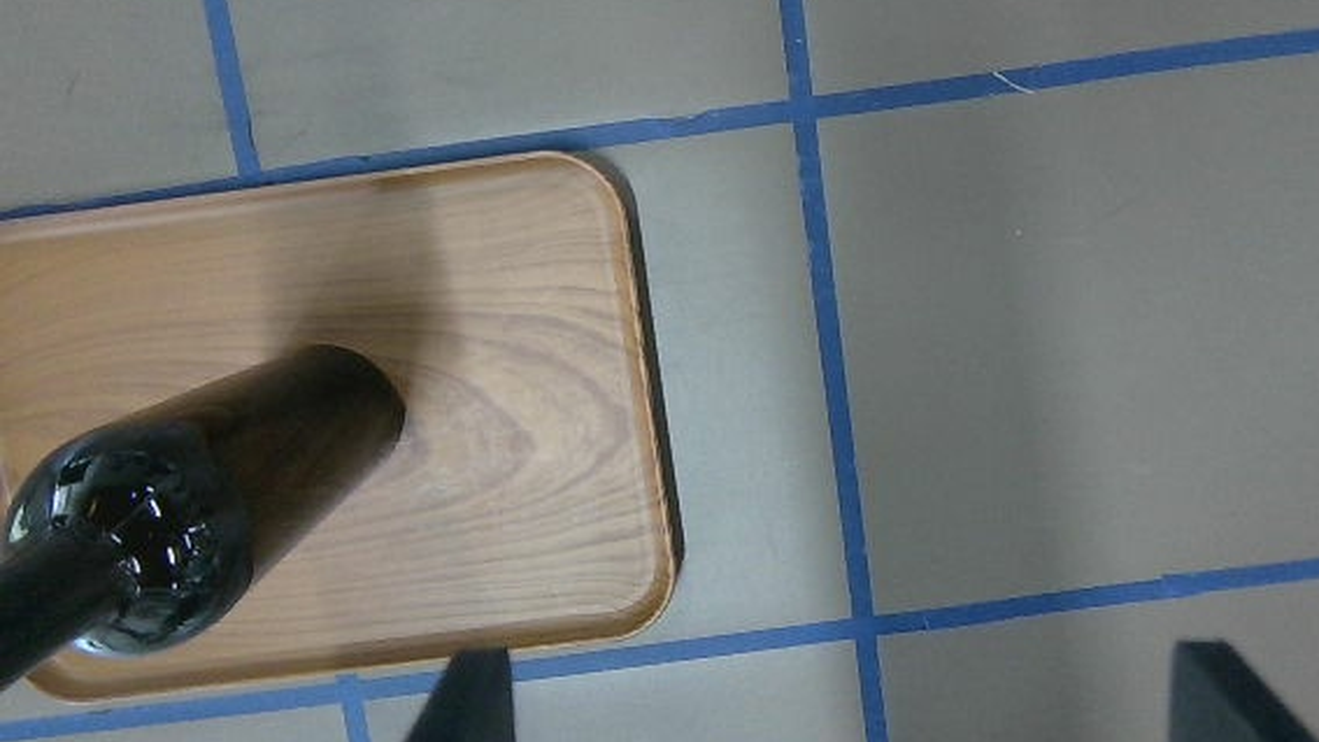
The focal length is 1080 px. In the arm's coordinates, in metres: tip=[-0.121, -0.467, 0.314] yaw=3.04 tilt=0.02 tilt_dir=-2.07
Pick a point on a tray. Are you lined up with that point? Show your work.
Tray: pixel (515, 524)
Where the gripper would land: (779, 342)
Gap right in the picture ≈ -0.123 m
Gap up in the picture ≈ -0.082 m
Picture right, in the arm's axes = (cos(yaw), sin(yaw)) = (cos(3.04), sin(3.04)) = (-0.995, 0.101)
Picture up, in the arm's axes = (-sin(yaw), cos(yaw)) = (-0.101, -0.995)
Move = gap right × picture right + gap up × picture up = -0.123 × (-0.995, 0.101) + (-0.082) × (-0.101, -0.995) = (0.131, 0.069) m
Target = tip + move = (-0.121, -0.467) + (0.131, 0.069) = (0.010, -0.398) m
Length of the move = √(0.131² + 0.069²) = 0.148 m
Lined up (within 0.02 m)? 0.148 ≥ 0.02, so no
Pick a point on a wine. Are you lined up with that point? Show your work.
Wine: pixel (147, 524)
Where the gripper would land: (779, 342)
Gap right in the picture ≈ -0.183 m
Gap up in the picture ≈ -0.020 m
Picture right, in the arm's axes = (cos(yaw), sin(yaw)) = (cos(3.04), sin(3.04)) = (-0.995, 0.101)
Picture up, in the arm's axes = (-sin(yaw), cos(yaw)) = (-0.101, -0.995)
Move = gap right × picture right + gap up × picture up = -0.183 × (-0.995, 0.101) + (-0.020) × (-0.101, -0.995) = (0.184, 0.001) m
Target = tip + move = (-0.121, -0.467) + (0.184, 0.001) = (0.063, -0.466) m
Length of the move = √(0.184² + 0.001²) = 0.184 m
Lined up (within 0.02 m)? 0.184 ≥ 0.02, so no
